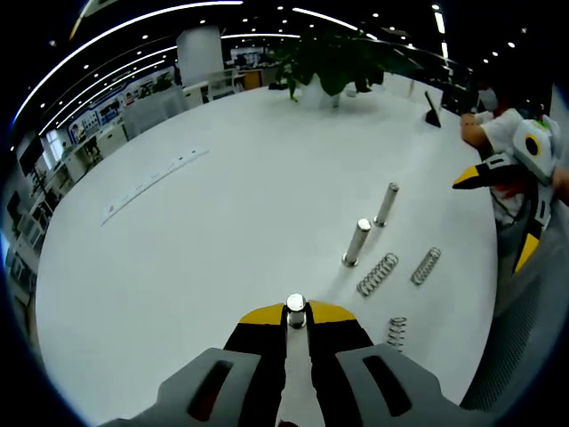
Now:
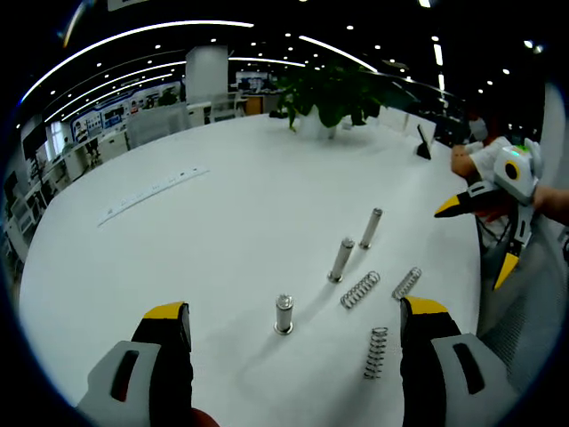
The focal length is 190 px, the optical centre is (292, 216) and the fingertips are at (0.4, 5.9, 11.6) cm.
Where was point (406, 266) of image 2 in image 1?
[424, 246]
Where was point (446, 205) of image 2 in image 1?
[465, 176]
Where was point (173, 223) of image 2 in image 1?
[175, 212]
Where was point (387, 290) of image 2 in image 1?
[405, 274]
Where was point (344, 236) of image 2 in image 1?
[358, 216]
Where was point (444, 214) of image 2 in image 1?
[462, 186]
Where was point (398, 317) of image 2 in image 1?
[418, 303]
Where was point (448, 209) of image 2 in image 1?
[467, 180]
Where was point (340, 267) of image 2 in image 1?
[355, 250]
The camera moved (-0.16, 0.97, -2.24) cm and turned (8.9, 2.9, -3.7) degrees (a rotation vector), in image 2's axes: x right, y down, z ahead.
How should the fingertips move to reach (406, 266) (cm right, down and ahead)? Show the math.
Match in image 1: (424, 246)
Lens distortion: too large to triangulate
Depth by eye ≈ 21.7 cm
Right of the camera ≈ 15.5 cm
Down from the camera ≈ 6.7 cm
Offset = (right, down, depth) − fingertips = (15.5, 6.7, 21.7) − (0.4, 5.9, 11.6) = (15.1, 0.8, 10.1) cm
Is that point where the fingertips would close? no
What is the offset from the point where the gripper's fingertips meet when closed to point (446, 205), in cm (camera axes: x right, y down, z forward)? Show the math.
Match in image 1: (465, 176)
Lens distortion: too large to triangulate
Depth by eye ≈ 21.5 cm
Right of the camera ≈ 23.2 cm
Down from the camera ≈ -1.6 cm
Offset = (right, down, depth) − fingertips = (23.2, -1.6, 21.5) − (0.4, 5.9, 11.6) = (22.8, -7.5, 9.9) cm
Is that point where the fingertips would close? no
